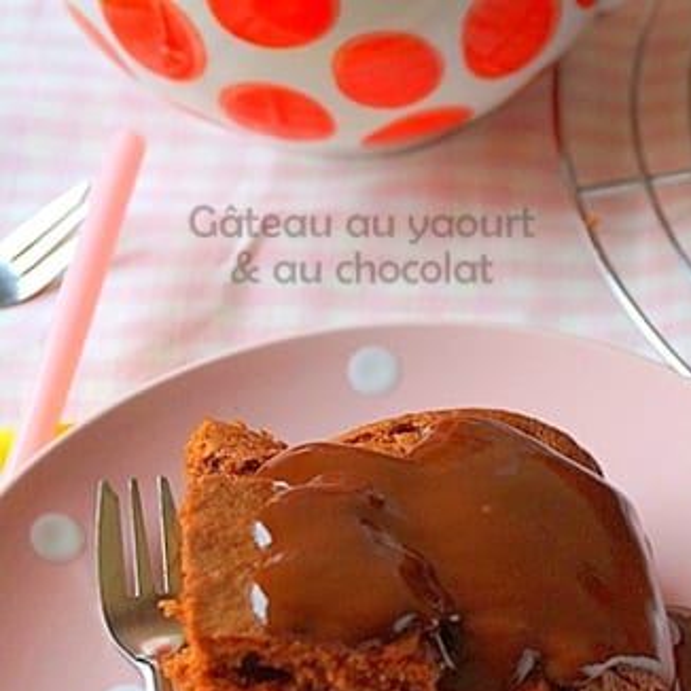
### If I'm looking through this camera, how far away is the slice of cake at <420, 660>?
Estimated at 56.7 centimetres.

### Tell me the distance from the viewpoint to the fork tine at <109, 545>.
I'd estimate 64.6 centimetres.

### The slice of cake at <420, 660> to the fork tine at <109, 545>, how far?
It comes to 11.3 centimetres.

